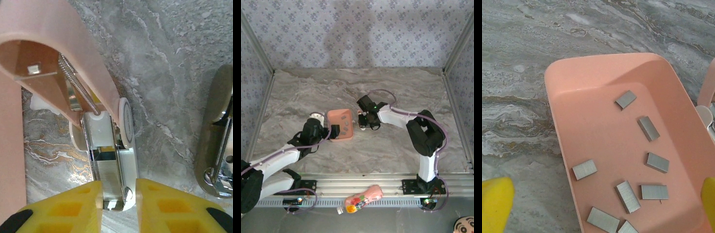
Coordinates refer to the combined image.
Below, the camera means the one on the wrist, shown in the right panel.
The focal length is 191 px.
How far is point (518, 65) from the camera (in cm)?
20.4
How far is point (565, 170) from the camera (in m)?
0.170
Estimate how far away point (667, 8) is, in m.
0.330
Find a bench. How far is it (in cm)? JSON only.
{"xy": [495, 58], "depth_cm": 20.0}
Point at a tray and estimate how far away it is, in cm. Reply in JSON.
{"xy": [593, 121], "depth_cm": 19.5}
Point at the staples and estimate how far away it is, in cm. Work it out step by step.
Pixel: (657, 162)
Endpoints: (647, 158), (668, 167)
Span in the image = sqrt((668 - 647)**2 + (167 - 158)**2) = 23 px
True span ~ 2.3 cm
Depth = focal length * true span / span in the image = 191 * 2.3 / 23 = 19.1 cm
